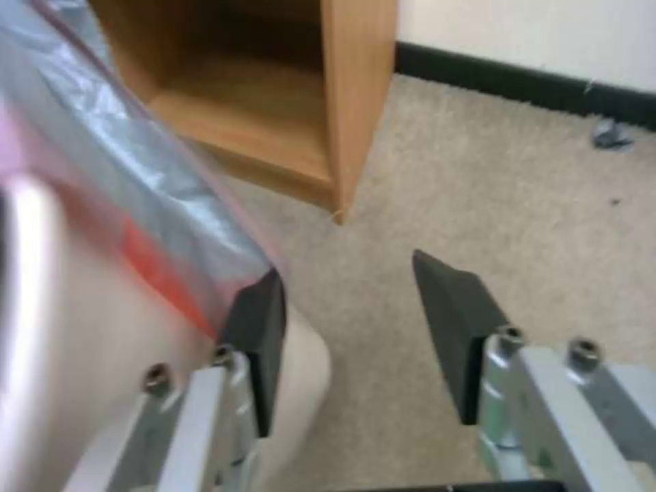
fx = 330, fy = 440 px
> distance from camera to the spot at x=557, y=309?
approximately 19.3 in
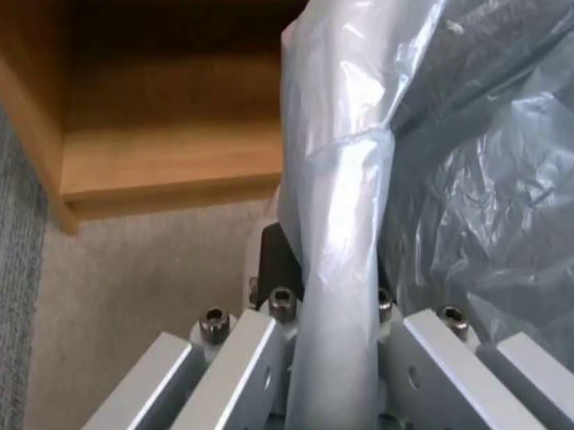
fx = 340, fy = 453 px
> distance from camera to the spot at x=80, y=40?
approximately 20.0 in
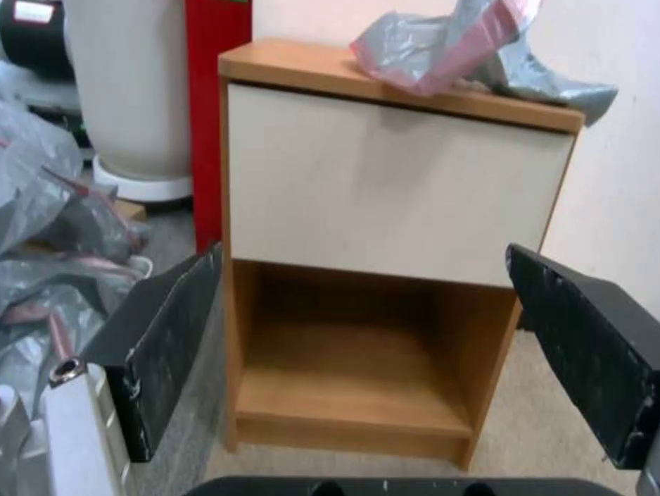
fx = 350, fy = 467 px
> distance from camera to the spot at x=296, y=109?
approximately 13.4 in
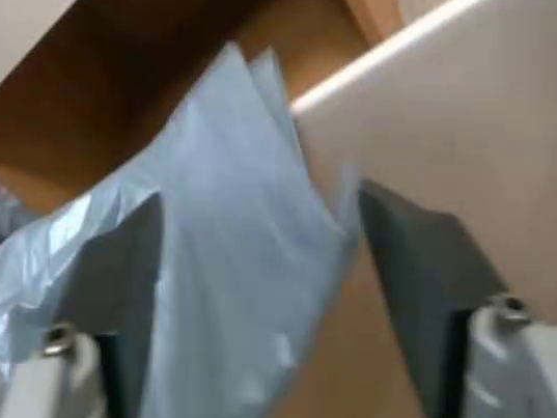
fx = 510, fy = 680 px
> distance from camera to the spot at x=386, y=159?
approximately 8.0 in
